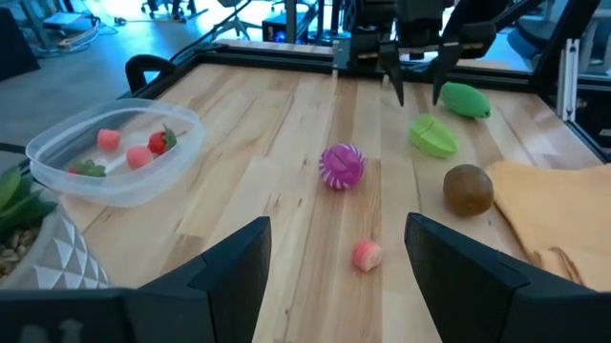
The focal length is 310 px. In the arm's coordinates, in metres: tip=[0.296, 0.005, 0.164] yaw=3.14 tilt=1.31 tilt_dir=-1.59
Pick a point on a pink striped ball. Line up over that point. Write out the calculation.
Pink striped ball: at (342, 161)
Where the gripper would land: below the image
Offset right in the image ≈ 0.036 m
Offset up in the image ≈ 0.224 m
Image right, in the arm's axes = (cos(yaw), sin(yaw)) = (cos(3.14), sin(3.14)) = (-1.000, 0.002)
Image up, in the arm's axes = (-sin(yaw), cos(yaw)) = (-0.002, -1.000)
Move = offset right × image right + offset up × image up = 0.036 × (-1.000, 0.002) + 0.224 × (-0.002, -1.000) = (-0.036, -0.224) m
New position = tip + move = (0.296, 0.005) + (-0.036, -0.224) = (0.260, -0.219) m
Length of the move = √((-0.036)² + (-0.224)²) = 0.227 m
Already lined up (within 0.02 m)? 0.227 ≥ 0.02, so no
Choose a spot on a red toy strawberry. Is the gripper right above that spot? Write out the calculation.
Red toy strawberry: at (162, 139)
Where the gripper would land: below the image
Offset right in the image ≈ -0.191 m
Offset up in the image ≈ 0.275 m
Image right, in the arm's axes = (cos(yaw), sin(yaw)) = (cos(3.14), sin(3.14)) = (-1.000, 0.002)
Image up, in the arm's axes = (-sin(yaw), cos(yaw)) = (-0.002, -1.000)
Move = offset right × image right + offset up × image up = -0.191 × (-1.000, 0.002) + 0.275 × (-0.002, -1.000) = (0.190, -0.275) m
New position = tip + move = (0.296, 0.005) + (0.190, -0.275) = (0.486, -0.270) m
Length of the move = √(0.190² + (-0.275)²) = 0.334 m
Lined up (within 0.02 m)? 0.334 ≥ 0.02, so no
